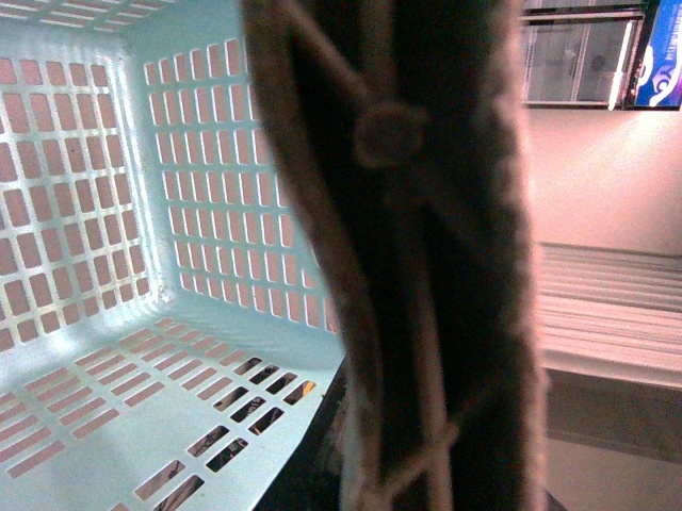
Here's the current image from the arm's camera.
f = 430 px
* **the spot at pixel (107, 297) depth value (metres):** 0.31
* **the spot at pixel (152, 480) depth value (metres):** 0.21
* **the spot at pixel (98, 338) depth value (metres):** 0.31
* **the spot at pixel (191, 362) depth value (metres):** 0.29
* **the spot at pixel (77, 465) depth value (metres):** 0.22
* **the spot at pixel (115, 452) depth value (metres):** 0.23
